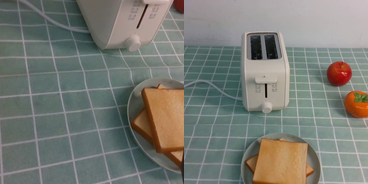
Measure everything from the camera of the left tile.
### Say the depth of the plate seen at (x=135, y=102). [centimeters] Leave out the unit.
42.0

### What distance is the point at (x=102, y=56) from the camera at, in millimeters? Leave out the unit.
468

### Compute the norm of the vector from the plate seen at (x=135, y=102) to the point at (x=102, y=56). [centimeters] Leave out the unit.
11.9

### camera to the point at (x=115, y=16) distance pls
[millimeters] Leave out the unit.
391

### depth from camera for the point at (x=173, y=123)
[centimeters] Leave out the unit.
38.5

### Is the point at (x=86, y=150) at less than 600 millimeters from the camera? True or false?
True

